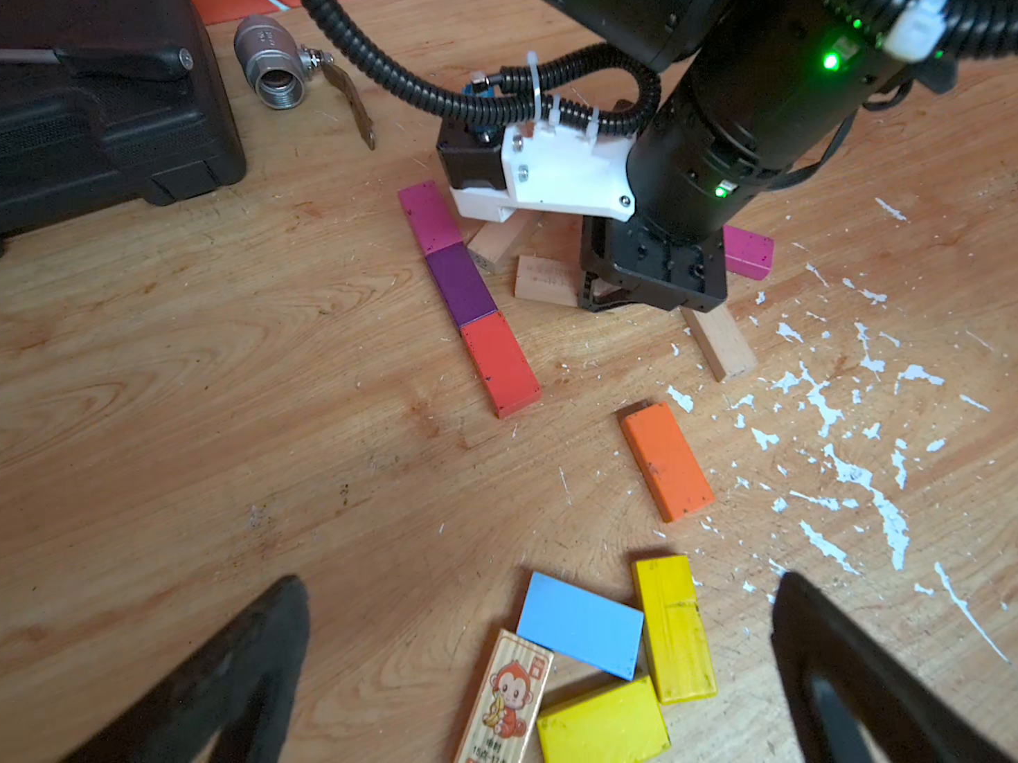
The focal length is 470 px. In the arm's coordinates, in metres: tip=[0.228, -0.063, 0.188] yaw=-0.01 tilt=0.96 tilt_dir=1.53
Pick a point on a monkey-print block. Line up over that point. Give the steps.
Monkey-print block: at (505, 698)
Spot straight below the gripper: (526, 600)
Gap right in the image ≈ -0.010 m
Gap up in the image ≈ -0.039 m
Image right, in the arm's axes = (cos(yaw), sin(yaw)) = (cos(-0.01), sin(-0.01)) = (1.000, -0.010)
Image up, in the arm's axes = (-sin(yaw), cos(yaw)) = (0.010, 1.000)
Move = gap right × image right + gap up × image up = -0.010 × (1.000, -0.010) + (-0.039) × (0.010, 1.000) = (-0.010, -0.039) m
Goal = tip + move = (0.228, -0.063) + (-0.010, -0.039) = (0.218, -0.102) m
Distance to move = √((-0.010)² + (-0.039)²) = 0.040 m
Already lined up (within 0.02 m)? 0.040 ≥ 0.02, so no
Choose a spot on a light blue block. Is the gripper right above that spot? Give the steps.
Light blue block: at (579, 623)
Spot straight below the gripper: (526, 600)
Gap right in the image ≈ 0.027 m
Gap up in the image ≈ -0.010 m
Image right, in the arm's axes = (cos(yaw), sin(yaw)) = (cos(-0.01), sin(-0.01)) = (1.000, -0.010)
Image up, in the arm's axes = (-sin(yaw), cos(yaw)) = (0.010, 1.000)
Move = gap right × image right + gap up × image up = 0.027 × (1.000, -0.010) + (-0.010) × (0.010, 1.000) = (0.027, -0.010) m
Goal = tip + move = (0.228, -0.063) + (0.027, -0.010) = (0.255, -0.073) m
Distance to move = √(0.027² + (-0.010)²) = 0.029 m
Lined up (within 0.02 m)? 0.029 ≥ 0.02, so no
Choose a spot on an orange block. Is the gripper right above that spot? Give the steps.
Orange block: at (666, 460)
Spot straight below the gripper: (526, 600)
Gap right in the image ≈ 0.080 m
Gap up in the image ≈ 0.067 m
Image right, in the arm's axes = (cos(yaw), sin(yaw)) = (cos(-0.01), sin(-0.01)) = (1.000, -0.010)
Image up, in the arm's axes = (-sin(yaw), cos(yaw)) = (0.010, 1.000)
Move = gap right × image right + gap up × image up = 0.080 × (1.000, -0.010) + 0.067 × (0.010, 1.000) = (0.081, 0.066) m
Goal = tip + move = (0.228, -0.063) + (0.081, 0.066) = (0.309, 0.003) m
Distance to move = √(0.081² + 0.066²) = 0.104 m
Lined up (within 0.02 m)? 0.104 ≥ 0.02, so no
